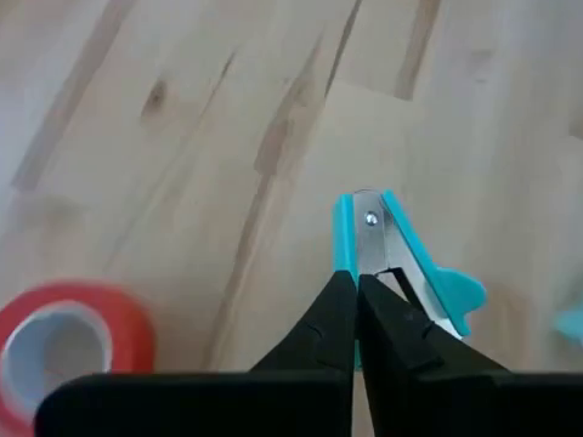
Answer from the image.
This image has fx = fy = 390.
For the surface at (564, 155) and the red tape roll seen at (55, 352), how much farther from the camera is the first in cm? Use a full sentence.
Along the depth axis, the surface at (564, 155) lies beyond the red tape roll seen at (55, 352) by 5.6 centimetres.

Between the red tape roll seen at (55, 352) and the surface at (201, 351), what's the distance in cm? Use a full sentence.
Measured in 3D, the distance from the red tape roll seen at (55, 352) to the surface at (201, 351) is 6.6 centimetres.

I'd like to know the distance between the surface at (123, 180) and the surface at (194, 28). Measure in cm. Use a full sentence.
The 3D distance between the surface at (123, 180) and the surface at (194, 28) comes to 10.9 centimetres.

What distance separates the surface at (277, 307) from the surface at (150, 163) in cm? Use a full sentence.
The surface at (277, 307) and the surface at (150, 163) are 11.2 centimetres apart.

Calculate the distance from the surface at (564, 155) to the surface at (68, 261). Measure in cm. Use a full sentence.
In the real scene, the surface at (564, 155) and the surface at (68, 261) are separated by 30.7 centimetres, point to point.

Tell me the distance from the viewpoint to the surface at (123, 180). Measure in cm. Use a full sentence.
The surface at (123, 180) lies at roughly 23.3 centimetres from the camera.

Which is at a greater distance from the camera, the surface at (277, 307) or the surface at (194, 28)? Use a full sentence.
Out of the surface at (277, 307) and the surface at (194, 28), the one further from the camera is the surface at (194, 28).

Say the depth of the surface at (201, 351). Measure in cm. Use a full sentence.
The surface at (201, 351) is at a depth of 21.1 centimetres.

